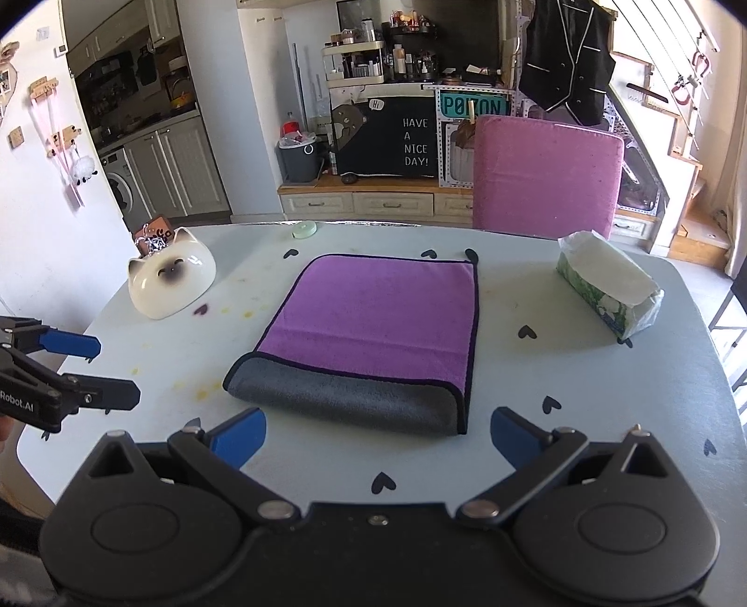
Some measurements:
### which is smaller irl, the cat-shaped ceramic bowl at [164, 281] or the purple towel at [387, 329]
The cat-shaped ceramic bowl.

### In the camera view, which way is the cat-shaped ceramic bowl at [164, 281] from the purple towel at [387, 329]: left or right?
Left.

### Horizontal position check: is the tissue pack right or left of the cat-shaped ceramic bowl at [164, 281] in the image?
Right.

